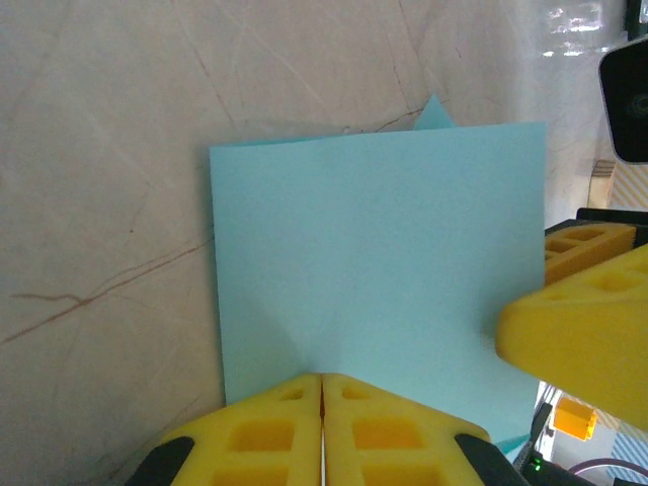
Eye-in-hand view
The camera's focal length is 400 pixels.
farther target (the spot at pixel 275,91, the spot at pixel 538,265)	The spot at pixel 538,265
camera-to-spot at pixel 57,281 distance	0.050m
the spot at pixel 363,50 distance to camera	0.086m
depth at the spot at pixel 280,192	0.073m
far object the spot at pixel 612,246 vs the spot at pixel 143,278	The spot at pixel 612,246
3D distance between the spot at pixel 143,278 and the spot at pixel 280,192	0.028m
